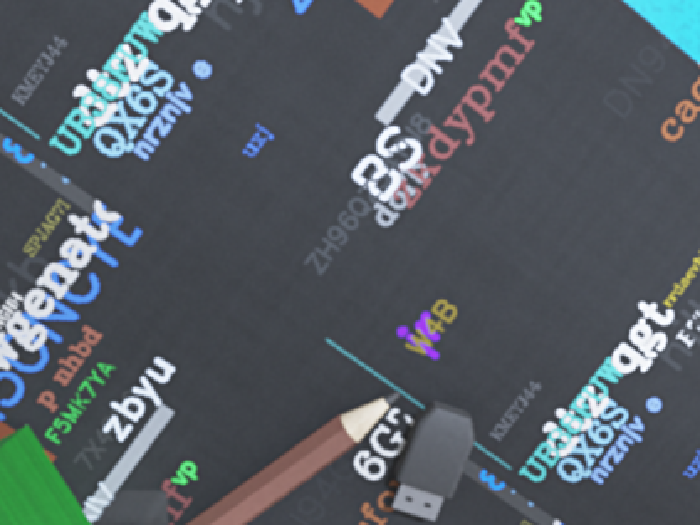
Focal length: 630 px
**Question:** Give me the direct distance from the pencil seen at (272, 483) to the spot at (393, 37).
1) 7.3 cm 2) 13.7 cm
**Answer:** 2) 13.7 cm

**Question:** From where this photo was taken, how far away is the plug seen at (433, 458)?
1) 12.7 cm 2) 29.8 cm 3) 19.5 cm
**Answer:** 3) 19.5 cm

**Question:** Say the depth of the pencil seen at (272, 483).
1) 30.8 cm 2) 19.5 cm 3) 12.3 cm 4) 7.8 cm
**Answer:** 2) 19.5 cm

**Question:** Distance of the spot at (541, 62) from the lens?
1) 32.9 cm 2) 18.3 cm
**Answer:** 2) 18.3 cm

**Question:** camera to the spot at (73, 163) distance pls
1) 18.9 cm 2) 7.1 cm 3) 11.6 cm 4) 30.7 cm
**Answer:** 1) 18.9 cm

